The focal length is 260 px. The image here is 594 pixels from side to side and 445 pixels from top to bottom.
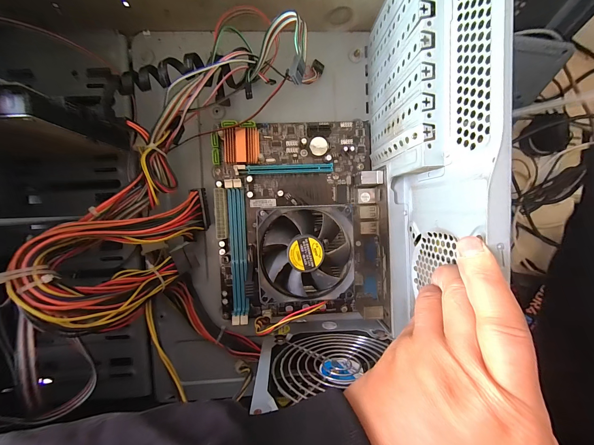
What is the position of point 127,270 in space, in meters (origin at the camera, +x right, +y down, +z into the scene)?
(-0.139, 0.039, 0.214)

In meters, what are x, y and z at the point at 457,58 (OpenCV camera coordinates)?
(0.101, -0.103, 0.164)

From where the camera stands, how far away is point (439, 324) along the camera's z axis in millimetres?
138

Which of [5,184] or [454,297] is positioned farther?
[5,184]

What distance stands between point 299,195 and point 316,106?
101 mm

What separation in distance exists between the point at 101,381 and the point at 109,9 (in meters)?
0.371

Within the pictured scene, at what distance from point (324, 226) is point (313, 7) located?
0.684 ft

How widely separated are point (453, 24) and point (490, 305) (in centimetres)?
17.0

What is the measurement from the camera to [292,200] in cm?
28.3

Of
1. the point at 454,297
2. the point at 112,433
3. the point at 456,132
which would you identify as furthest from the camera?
the point at 456,132

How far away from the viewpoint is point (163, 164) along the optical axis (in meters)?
0.228

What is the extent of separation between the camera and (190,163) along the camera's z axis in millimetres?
280

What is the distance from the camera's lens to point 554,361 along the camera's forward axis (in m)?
0.246

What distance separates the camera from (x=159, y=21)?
0.821 feet

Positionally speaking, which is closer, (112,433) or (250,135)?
(112,433)

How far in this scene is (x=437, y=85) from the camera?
0.176 metres

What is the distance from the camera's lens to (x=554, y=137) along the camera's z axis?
43.3cm

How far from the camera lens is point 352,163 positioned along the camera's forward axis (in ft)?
0.931

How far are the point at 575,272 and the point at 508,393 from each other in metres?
0.231

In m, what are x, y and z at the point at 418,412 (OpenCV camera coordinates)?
(0.054, 0.084, 0.116)

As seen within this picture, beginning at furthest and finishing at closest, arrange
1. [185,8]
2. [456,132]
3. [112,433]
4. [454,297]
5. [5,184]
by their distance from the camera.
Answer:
[5,184]
[185,8]
[456,132]
[454,297]
[112,433]

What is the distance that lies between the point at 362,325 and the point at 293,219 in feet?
0.482

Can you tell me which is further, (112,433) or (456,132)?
(456,132)
